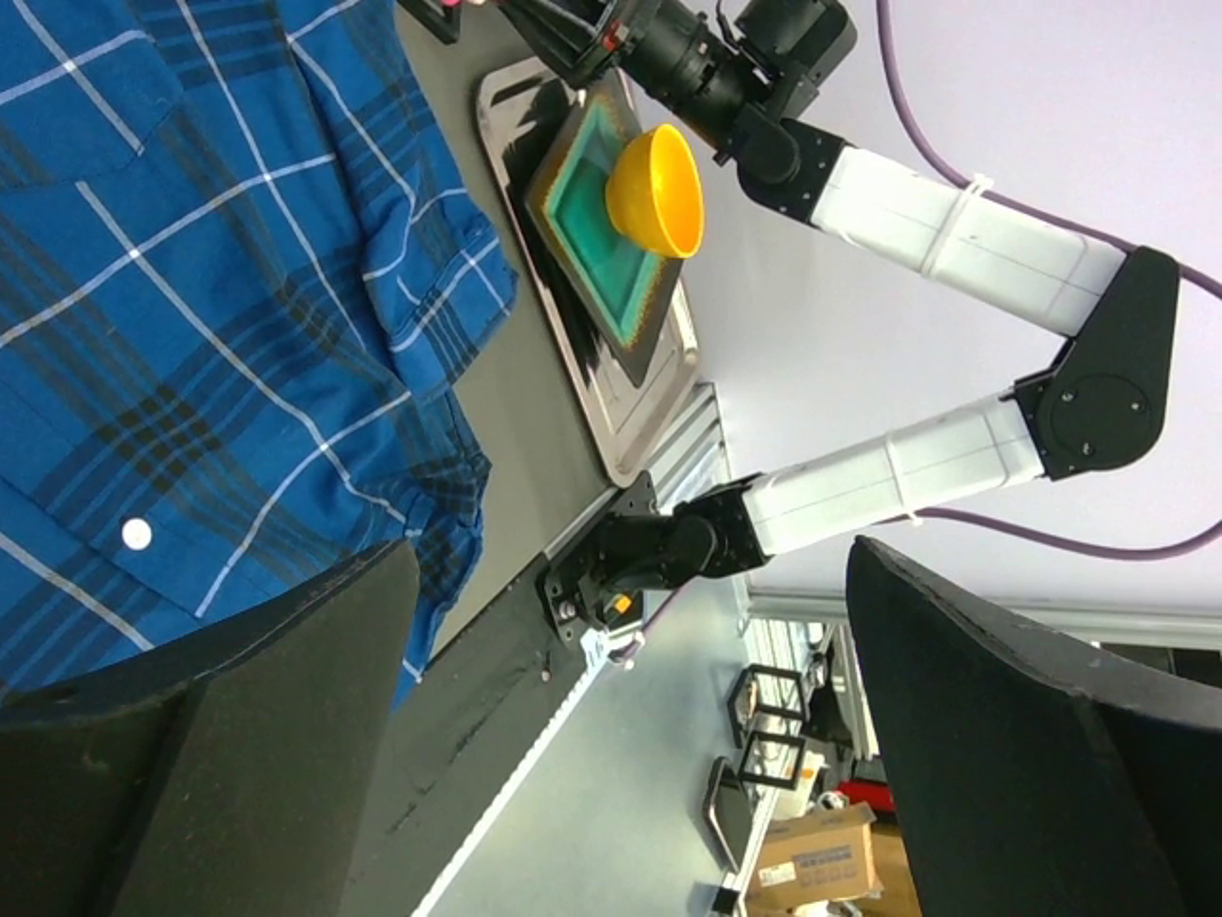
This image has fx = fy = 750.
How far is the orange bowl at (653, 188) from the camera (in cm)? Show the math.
Physical span: about 9.9 cm
Edge pixels: (654, 128), (654, 253)
Span in pixels = 253 - 128 = 125 px
Depth = focal length * physical span / span in pixels = 750 * 9.9 / 125 = 59.4 cm
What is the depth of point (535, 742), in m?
0.546
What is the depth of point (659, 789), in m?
0.728
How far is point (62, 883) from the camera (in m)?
0.063
